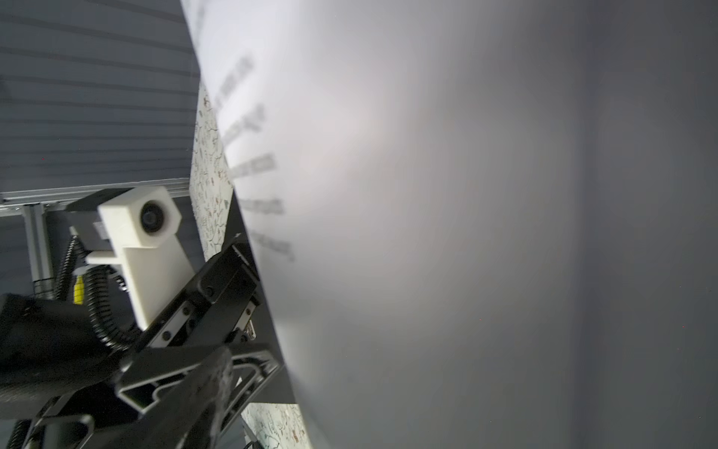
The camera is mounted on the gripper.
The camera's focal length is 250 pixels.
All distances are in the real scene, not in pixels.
1. I want to know how far point (186, 200) is from point (81, 152).
31.1 cm
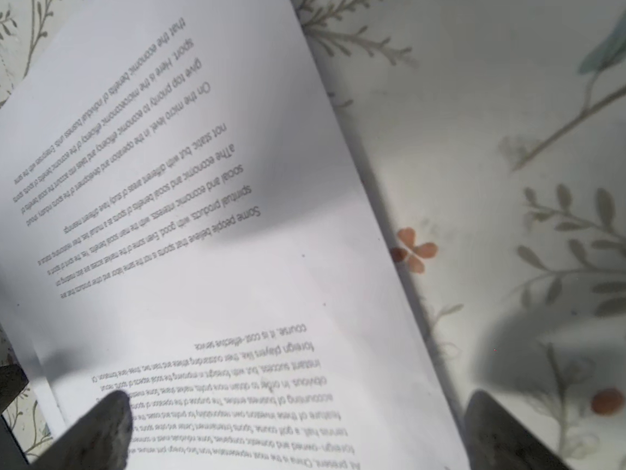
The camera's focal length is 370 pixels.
2. I want to know how far point (271, 409) is from point (561, 354).
9.7 cm
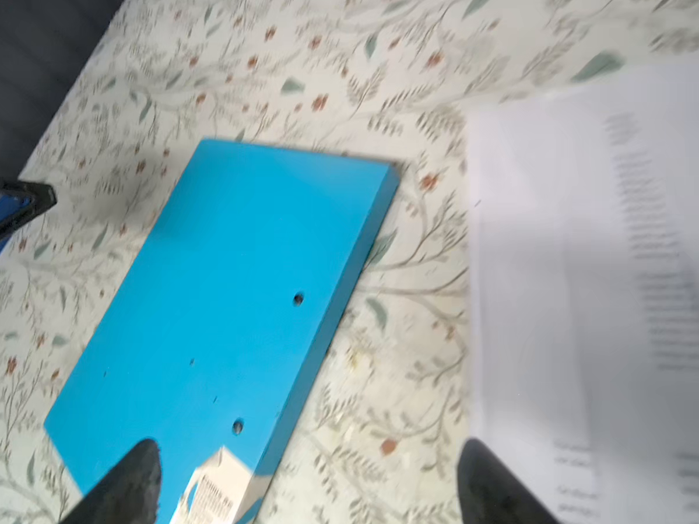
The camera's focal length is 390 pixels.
3. I want to know how far point (639, 176) is from point (238, 514).
30.7 cm
